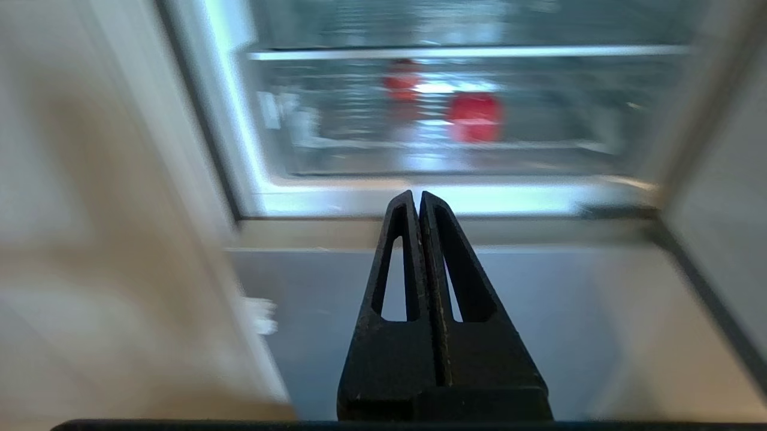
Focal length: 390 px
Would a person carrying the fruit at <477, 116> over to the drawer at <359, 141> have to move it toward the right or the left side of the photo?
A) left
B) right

A

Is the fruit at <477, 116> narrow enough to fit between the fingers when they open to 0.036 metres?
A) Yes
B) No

B

